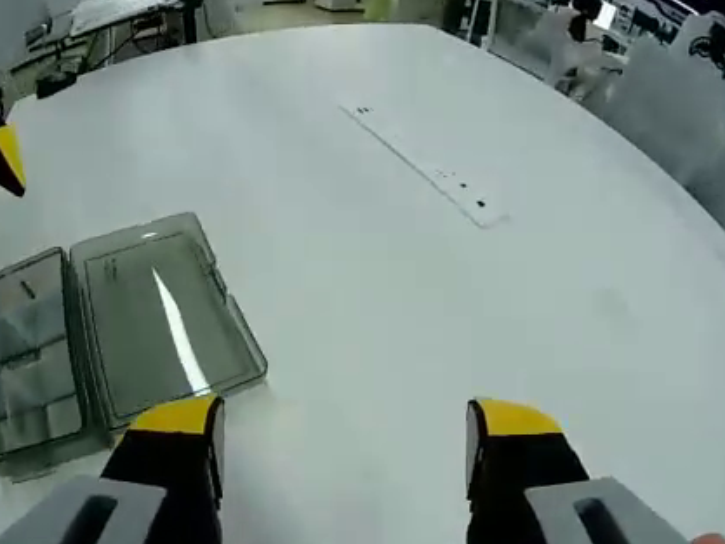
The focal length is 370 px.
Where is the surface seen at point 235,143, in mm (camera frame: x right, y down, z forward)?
(-156, -158, 413)

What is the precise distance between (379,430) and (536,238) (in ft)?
0.894

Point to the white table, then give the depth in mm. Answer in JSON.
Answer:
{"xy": [444, 285], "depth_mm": 320}

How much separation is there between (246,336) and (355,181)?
0.226m

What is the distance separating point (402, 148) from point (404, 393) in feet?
1.036

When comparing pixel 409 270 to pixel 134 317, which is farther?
pixel 409 270

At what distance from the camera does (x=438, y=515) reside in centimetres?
19.8

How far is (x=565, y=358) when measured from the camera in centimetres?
28.5

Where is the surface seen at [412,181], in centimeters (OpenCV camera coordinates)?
(5.9, -10.3, 40.9)

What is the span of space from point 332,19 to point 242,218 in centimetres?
411.3

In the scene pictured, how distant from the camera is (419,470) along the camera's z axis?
0.715ft

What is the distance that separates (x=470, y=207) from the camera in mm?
393

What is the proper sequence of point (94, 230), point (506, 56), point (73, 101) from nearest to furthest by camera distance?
point (94, 230) < point (73, 101) < point (506, 56)

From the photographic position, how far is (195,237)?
0.281 metres

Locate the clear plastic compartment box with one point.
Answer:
(87, 346)

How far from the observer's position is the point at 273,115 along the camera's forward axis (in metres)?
0.467

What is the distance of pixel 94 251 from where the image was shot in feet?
0.803

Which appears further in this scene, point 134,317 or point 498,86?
point 498,86

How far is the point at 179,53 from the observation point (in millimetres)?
620
